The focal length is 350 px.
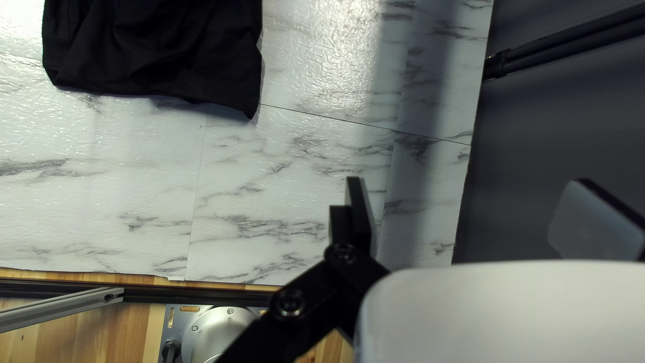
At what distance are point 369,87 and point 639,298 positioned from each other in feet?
1.785

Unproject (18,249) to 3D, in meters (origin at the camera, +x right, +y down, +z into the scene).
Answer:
(-0.385, 0.086, 0.463)

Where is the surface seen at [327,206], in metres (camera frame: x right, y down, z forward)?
(0.025, 0.037, 0.577)

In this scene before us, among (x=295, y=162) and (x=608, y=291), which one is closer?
(x=608, y=291)

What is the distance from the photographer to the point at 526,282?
7.5 cm

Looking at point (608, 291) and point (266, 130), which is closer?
point (608, 291)

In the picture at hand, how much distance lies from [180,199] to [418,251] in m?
0.411

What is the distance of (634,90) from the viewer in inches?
17.16

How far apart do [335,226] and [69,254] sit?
496mm

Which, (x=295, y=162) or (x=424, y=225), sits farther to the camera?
(x=424, y=225)

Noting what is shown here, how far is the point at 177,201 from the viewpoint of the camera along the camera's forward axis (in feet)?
1.684

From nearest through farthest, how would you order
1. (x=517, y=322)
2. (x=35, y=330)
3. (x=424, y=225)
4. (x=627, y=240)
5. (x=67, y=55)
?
(x=517, y=322) → (x=627, y=240) → (x=67, y=55) → (x=35, y=330) → (x=424, y=225)

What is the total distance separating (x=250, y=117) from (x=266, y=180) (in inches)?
3.86

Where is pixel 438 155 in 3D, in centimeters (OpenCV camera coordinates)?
(22.5, -5.1, 62.8)

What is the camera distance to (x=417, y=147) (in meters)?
0.615

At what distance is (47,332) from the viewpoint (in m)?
0.486

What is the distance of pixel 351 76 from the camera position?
1.879 feet

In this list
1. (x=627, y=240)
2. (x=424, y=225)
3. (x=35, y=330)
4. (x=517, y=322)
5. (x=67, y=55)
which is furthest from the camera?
(x=424, y=225)

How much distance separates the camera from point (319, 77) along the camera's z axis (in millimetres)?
558

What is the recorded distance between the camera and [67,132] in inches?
18.44

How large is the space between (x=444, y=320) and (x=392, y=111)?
560 millimetres

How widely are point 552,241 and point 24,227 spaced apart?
1.882 ft

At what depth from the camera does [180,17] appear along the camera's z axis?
48.0 centimetres
